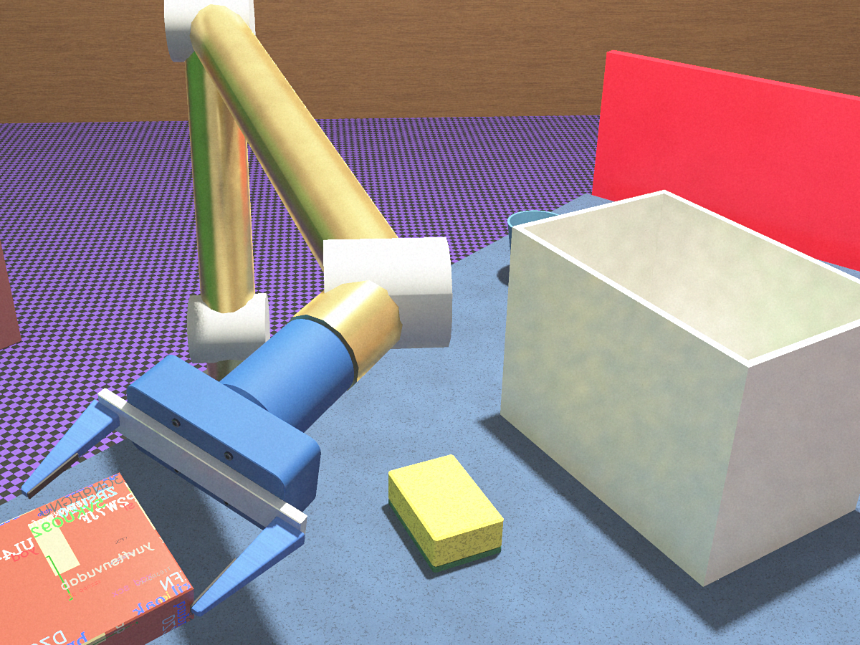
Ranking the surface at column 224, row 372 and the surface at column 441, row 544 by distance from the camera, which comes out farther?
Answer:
the surface at column 224, row 372
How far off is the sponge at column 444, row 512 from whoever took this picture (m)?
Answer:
0.9 metres
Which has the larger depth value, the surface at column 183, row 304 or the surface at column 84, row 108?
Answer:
the surface at column 84, row 108
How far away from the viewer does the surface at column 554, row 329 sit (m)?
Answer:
0.9 metres
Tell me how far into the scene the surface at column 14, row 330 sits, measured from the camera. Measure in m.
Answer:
2.5 metres
